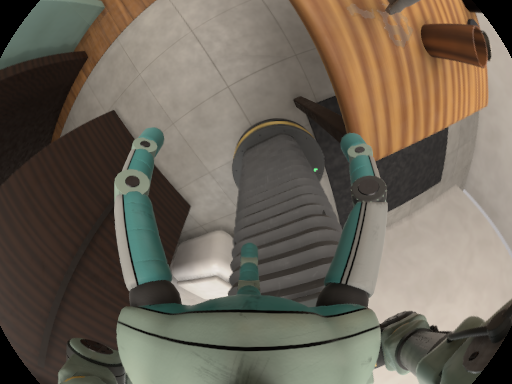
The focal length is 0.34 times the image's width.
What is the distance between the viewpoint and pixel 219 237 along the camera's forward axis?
1.504 m

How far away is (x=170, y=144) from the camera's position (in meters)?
1.121

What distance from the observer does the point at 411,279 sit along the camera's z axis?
3.728 ft

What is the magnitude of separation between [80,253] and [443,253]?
296.7 centimetres

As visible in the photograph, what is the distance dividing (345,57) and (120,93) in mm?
1375

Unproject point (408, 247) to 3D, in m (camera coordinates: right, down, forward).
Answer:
(1.757, 0.639, 1.388)

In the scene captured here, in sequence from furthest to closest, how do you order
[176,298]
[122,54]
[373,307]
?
[373,307] → [122,54] → [176,298]

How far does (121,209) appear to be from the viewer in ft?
0.175

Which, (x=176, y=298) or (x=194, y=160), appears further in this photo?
(x=194, y=160)

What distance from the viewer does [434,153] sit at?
108.1cm

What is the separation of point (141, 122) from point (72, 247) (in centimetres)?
93.6

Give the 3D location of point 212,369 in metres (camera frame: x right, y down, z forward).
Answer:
(-0.007, 0.027, 0.016)

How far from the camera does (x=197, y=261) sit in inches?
53.72

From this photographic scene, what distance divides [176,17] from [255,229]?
4.101ft

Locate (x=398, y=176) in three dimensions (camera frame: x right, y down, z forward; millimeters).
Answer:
(1357, -148, 1265)

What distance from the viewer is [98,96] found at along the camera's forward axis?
2.655 feet

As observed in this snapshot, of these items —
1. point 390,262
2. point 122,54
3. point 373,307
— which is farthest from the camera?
point 390,262

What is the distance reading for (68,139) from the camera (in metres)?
0.528

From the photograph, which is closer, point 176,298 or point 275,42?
point 176,298

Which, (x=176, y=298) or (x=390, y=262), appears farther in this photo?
(x=390, y=262)

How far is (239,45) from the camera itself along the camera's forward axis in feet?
2.454

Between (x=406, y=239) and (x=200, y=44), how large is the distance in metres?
2.653

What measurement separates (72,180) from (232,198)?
1170 millimetres
